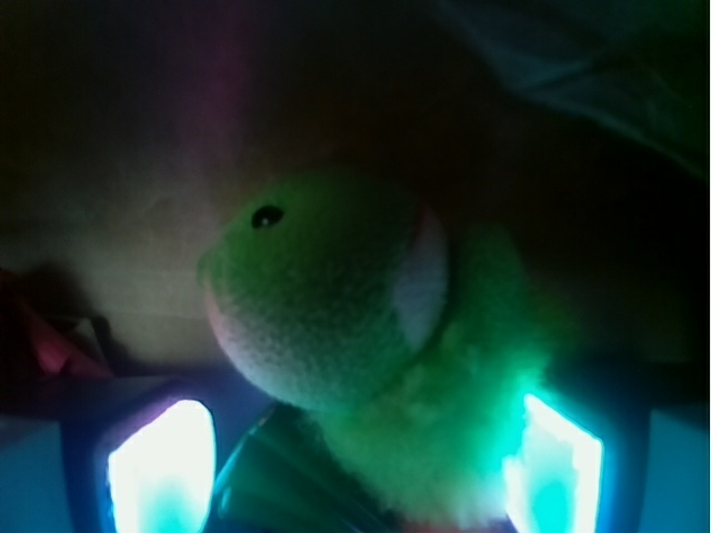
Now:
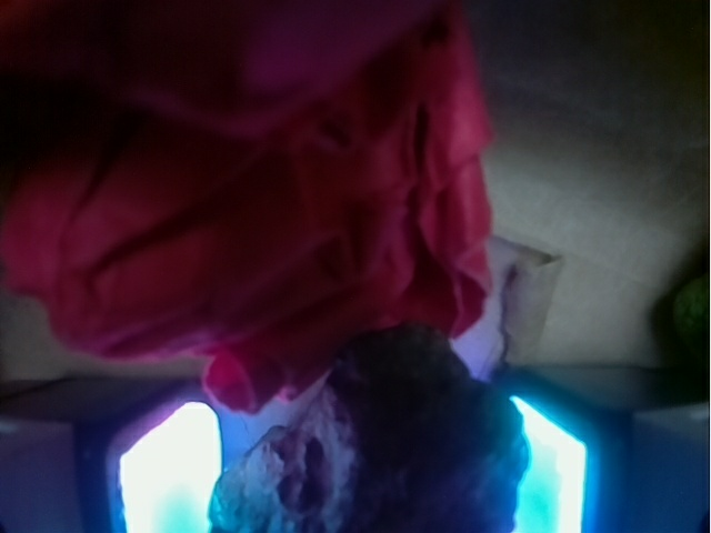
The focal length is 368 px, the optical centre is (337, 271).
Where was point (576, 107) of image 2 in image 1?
[97, 215]
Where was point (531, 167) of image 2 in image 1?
[98, 264]
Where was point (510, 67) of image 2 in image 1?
[42, 208]
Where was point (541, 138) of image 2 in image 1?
[91, 243]
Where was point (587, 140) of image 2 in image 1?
[120, 233]
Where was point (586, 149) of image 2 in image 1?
[124, 239]
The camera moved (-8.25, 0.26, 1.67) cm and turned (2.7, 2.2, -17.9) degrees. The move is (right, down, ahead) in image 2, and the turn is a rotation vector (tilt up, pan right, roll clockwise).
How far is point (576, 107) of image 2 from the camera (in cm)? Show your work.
Match in image 1: (97, 215)
Lens distortion: too large to triangulate
Depth ≈ 5.4 cm
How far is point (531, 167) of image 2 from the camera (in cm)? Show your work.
Match in image 1: (98, 264)
Lens distortion: too large to triangulate
Depth ≈ 5.8 cm
